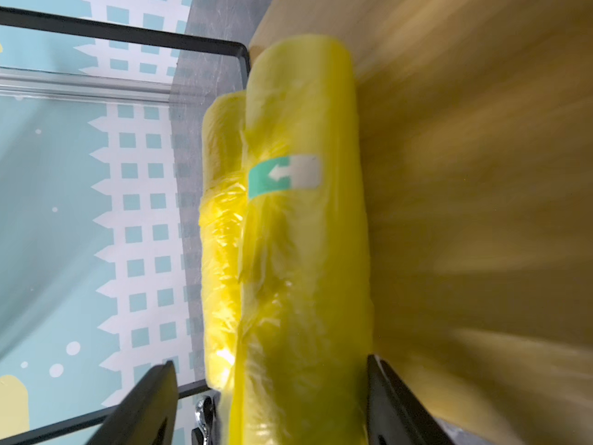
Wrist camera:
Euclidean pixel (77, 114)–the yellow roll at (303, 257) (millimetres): 659
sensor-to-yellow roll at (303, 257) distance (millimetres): 92
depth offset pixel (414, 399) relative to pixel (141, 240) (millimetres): -501
